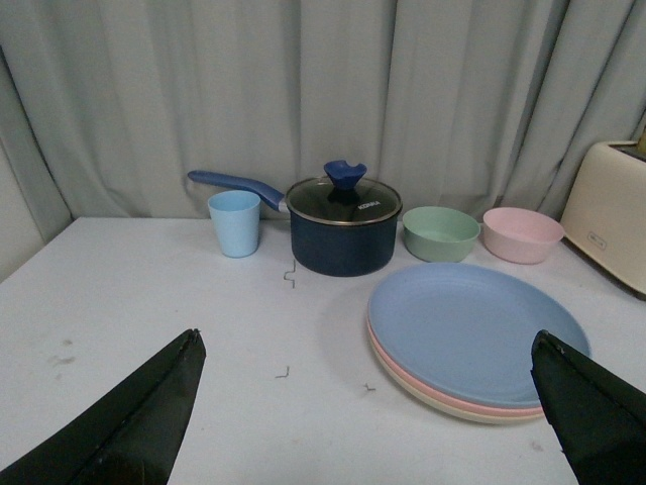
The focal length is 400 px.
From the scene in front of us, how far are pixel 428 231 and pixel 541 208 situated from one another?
215 mm

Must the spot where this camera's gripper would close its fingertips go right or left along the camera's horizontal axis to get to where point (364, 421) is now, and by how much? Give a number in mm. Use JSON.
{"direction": "right", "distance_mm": 30}

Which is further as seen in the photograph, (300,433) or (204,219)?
(204,219)

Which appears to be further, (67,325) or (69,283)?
(69,283)

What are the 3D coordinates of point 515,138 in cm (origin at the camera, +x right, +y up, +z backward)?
(30.5, 17.3, -63.4)

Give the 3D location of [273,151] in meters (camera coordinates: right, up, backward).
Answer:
(-0.077, 0.152, -0.630)

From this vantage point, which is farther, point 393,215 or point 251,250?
point 251,250

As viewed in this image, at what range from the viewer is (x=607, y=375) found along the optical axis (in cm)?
8.2

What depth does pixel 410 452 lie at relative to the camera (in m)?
0.346

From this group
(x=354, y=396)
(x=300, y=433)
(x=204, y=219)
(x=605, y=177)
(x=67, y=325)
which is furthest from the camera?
(x=204, y=219)

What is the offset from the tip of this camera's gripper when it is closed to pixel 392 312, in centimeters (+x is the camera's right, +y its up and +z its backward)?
(7.4, -5.5, -37.8)

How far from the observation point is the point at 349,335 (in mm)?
467

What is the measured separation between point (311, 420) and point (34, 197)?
0.551 m

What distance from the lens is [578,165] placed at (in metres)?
0.650

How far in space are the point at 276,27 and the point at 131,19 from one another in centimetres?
18.4

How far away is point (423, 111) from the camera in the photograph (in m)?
0.592

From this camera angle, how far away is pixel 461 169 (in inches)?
26.23

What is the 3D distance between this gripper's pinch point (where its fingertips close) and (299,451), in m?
0.291

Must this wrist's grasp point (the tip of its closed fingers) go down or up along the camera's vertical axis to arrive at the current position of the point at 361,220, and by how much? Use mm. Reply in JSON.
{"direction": "up", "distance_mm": 57}

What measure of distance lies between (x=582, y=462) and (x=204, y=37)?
590mm

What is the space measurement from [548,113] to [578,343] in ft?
1.193

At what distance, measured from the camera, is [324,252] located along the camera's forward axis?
21.83 inches

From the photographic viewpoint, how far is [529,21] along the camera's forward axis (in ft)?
1.737

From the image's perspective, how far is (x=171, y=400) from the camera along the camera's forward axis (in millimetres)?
83

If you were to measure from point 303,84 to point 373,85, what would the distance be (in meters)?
0.101

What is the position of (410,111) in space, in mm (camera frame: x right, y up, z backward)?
(129, 201, -592)

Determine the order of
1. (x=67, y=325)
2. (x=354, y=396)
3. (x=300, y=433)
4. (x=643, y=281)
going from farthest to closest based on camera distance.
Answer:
(x=643, y=281) → (x=67, y=325) → (x=354, y=396) → (x=300, y=433)
